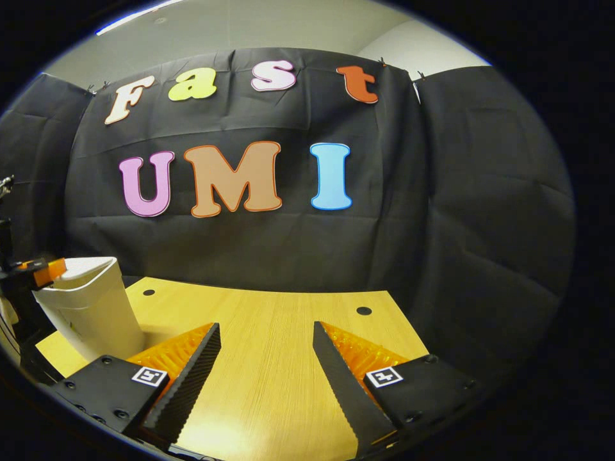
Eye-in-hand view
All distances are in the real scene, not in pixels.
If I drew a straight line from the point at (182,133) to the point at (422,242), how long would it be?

1185 mm

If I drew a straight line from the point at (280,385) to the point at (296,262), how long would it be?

554 mm

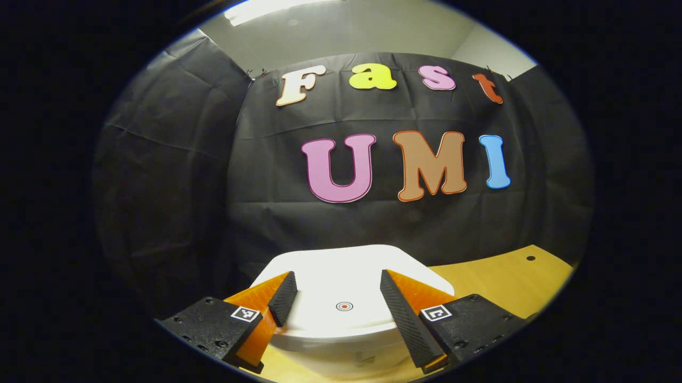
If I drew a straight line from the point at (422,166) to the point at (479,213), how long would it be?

350 mm

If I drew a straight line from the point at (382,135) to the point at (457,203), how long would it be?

428 mm

